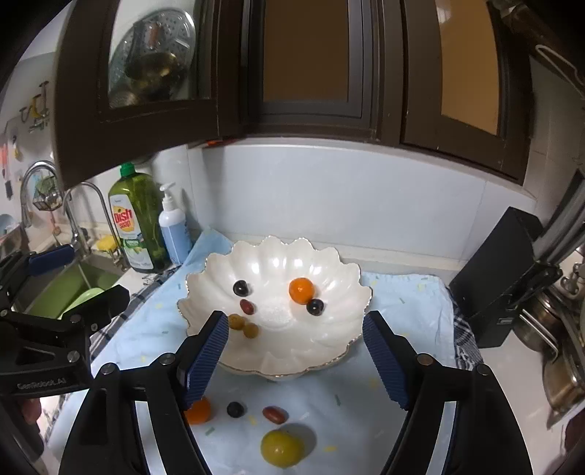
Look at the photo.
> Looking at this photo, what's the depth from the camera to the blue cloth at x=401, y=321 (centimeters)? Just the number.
34.1
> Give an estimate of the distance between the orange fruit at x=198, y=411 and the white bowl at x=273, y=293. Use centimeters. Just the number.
24.5
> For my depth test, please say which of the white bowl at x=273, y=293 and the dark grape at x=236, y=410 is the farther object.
white bowl
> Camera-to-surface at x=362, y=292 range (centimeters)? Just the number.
32.9
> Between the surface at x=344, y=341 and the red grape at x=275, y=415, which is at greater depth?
surface at x=344, y=341
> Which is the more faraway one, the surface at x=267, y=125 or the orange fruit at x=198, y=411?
surface at x=267, y=125
